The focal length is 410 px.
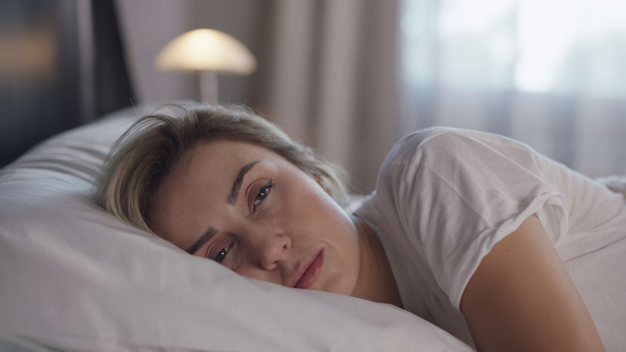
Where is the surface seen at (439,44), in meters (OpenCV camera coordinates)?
(0.75, -0.79, 2.47)

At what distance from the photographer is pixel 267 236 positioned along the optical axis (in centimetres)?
72

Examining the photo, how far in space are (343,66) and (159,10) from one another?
3.90ft

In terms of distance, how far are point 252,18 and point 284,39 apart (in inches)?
11.7

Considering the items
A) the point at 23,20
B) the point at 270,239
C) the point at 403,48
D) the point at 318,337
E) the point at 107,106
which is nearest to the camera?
the point at 318,337

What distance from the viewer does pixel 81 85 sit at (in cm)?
164

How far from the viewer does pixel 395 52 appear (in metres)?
2.52

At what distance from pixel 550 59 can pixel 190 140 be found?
2.28m

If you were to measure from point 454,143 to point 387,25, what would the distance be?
2.03 m

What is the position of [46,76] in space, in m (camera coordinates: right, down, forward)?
(-0.83, -0.31, 1.28)

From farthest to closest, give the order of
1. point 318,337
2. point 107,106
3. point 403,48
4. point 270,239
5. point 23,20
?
point 403,48 > point 107,106 > point 23,20 > point 270,239 > point 318,337

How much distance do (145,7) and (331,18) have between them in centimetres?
110

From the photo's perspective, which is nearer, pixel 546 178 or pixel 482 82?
pixel 546 178

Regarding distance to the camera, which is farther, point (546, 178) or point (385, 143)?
point (385, 143)

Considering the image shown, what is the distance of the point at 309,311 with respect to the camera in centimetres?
59

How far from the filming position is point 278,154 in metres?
0.97

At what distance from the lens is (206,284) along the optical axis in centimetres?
59

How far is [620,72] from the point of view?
2.33 m

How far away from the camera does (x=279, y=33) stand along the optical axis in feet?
8.73

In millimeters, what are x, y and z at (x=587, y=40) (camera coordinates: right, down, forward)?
(1531, -759, 2312)

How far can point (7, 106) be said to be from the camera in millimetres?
1081

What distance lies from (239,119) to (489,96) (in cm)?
194
